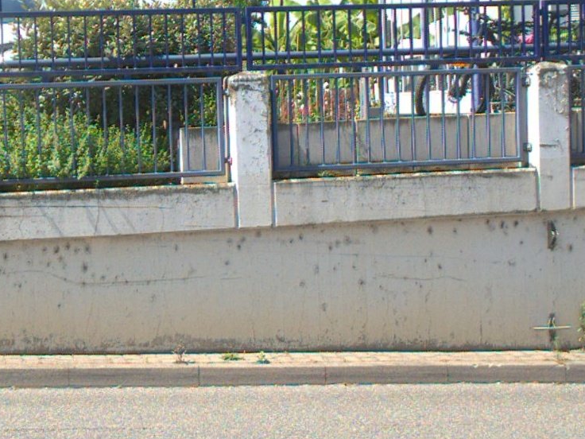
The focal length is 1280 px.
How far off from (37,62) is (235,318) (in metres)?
2.53

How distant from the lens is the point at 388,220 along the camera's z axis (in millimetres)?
10543

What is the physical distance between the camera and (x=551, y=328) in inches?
434

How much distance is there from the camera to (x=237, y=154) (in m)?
10.3

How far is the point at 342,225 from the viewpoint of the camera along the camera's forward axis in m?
10.5

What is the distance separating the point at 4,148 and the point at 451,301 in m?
3.87

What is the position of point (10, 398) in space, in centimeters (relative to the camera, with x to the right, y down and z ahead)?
(-200, 121, 902)

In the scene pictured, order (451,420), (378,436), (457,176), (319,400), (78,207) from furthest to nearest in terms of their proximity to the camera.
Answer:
(457,176)
(78,207)
(319,400)
(451,420)
(378,436)

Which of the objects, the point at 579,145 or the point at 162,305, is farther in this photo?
the point at 579,145

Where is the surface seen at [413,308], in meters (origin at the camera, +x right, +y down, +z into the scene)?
(0.99, 0.70, 10.75)

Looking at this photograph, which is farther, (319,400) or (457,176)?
(457,176)

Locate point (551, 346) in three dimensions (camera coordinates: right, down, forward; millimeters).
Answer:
(2150, 1011, 11060)

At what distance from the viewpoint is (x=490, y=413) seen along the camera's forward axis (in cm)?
905

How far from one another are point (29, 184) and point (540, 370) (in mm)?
4309

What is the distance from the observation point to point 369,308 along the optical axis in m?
10.6

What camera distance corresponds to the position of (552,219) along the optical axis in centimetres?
1105

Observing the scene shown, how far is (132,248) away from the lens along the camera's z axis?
10.1 metres

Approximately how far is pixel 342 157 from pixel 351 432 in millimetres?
3116

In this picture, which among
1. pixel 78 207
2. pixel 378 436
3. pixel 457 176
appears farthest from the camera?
pixel 457 176

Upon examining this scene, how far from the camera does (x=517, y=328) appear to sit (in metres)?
11.0

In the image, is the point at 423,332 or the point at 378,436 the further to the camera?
the point at 423,332

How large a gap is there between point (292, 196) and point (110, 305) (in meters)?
1.68

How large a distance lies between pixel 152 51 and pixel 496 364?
368 cm
